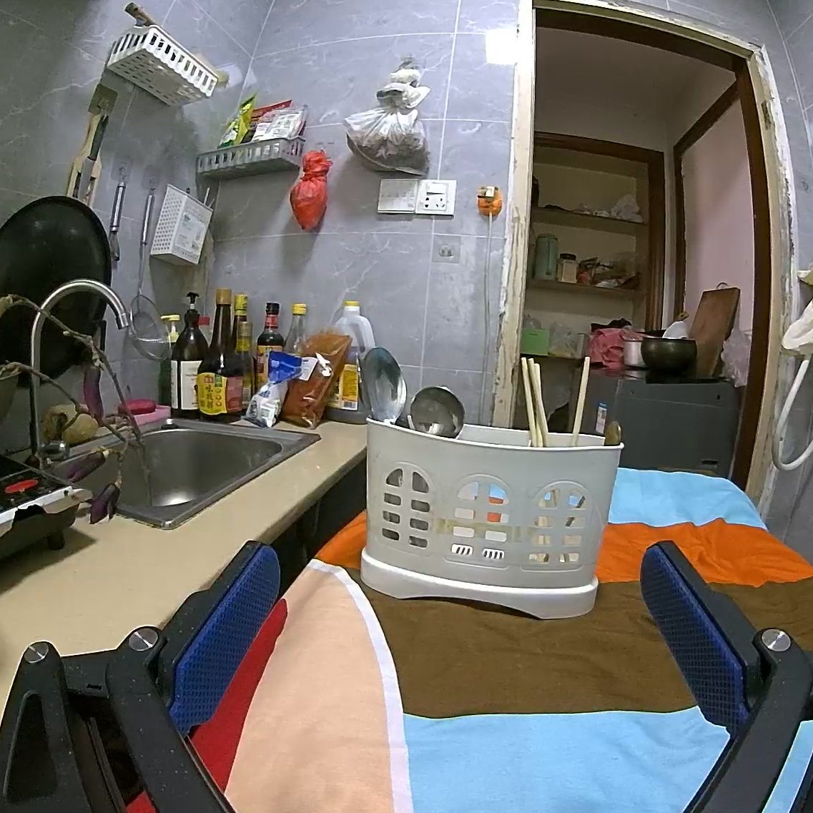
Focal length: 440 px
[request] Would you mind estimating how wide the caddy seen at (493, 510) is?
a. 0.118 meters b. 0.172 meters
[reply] b
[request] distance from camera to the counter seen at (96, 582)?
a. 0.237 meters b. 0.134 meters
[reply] a
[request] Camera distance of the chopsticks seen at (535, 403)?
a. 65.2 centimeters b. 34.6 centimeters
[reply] b
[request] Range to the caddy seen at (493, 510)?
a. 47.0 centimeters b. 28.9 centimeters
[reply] b
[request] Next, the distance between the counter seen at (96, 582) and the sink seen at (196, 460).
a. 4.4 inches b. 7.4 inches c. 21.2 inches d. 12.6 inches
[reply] c
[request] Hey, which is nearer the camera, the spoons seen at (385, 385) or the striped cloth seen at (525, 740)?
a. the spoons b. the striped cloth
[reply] b
